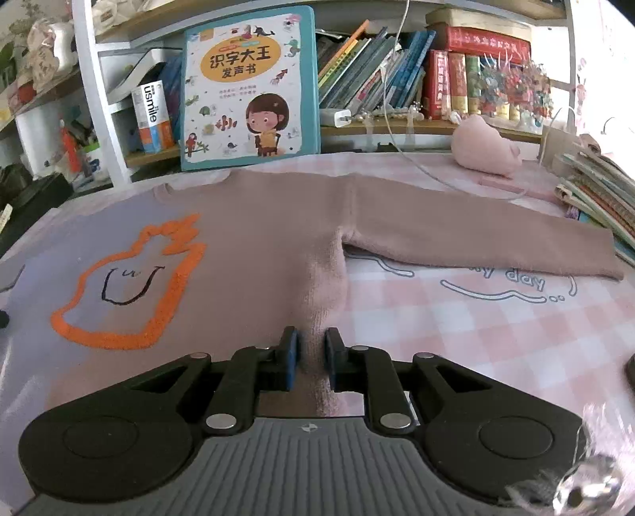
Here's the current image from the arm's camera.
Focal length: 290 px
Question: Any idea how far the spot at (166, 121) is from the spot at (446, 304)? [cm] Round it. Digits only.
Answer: 59

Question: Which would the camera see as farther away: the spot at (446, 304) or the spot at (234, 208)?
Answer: spot at (234, 208)

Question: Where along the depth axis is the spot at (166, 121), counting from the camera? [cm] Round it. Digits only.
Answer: 50

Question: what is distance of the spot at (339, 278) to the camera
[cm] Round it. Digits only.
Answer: 19

